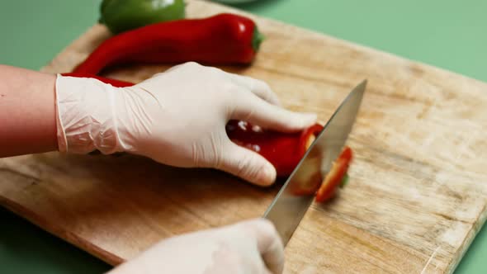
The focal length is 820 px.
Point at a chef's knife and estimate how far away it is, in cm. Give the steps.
Pixel: (314, 164)
Edges: (277, 230), (365, 80)
Size in pixels = sqrt((365 - 277)^2 + (230 - 80)^2) = 174 px
Physical size ≈ 14.1 cm
Distance = focal length * physical size / size in pixels = 820 * 14.1 / 174 = 66.4 cm
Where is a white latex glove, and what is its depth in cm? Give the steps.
Pixel: (175, 120)
Edges: (59, 112), (314, 122)
Size in pixels = sqrt((314 - 59)^2 + (122 - 112)^2) = 255 px
Physical size ≈ 20.6 cm
Distance = focal length * physical size / size in pixels = 820 * 20.6 / 255 = 66.2 cm
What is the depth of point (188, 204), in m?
0.693
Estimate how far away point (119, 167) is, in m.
0.725
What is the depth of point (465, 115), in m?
0.728
